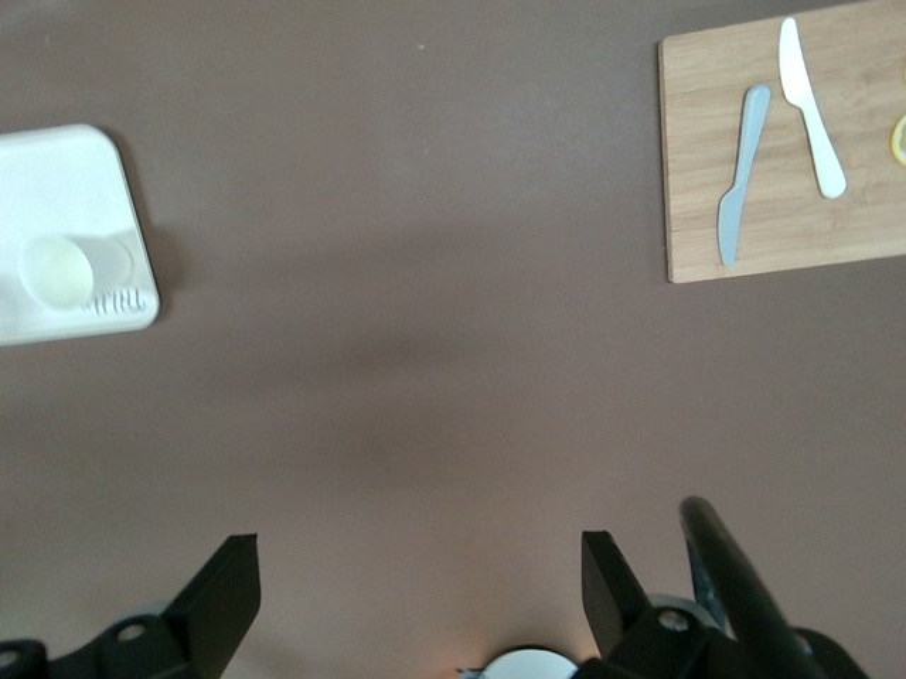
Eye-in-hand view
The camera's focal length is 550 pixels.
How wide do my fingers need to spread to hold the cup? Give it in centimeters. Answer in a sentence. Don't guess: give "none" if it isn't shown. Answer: It measures about 7.1cm.
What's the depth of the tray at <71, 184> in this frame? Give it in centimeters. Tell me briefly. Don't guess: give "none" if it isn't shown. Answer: 59.3cm or so.
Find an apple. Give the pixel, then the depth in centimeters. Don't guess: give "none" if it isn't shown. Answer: none
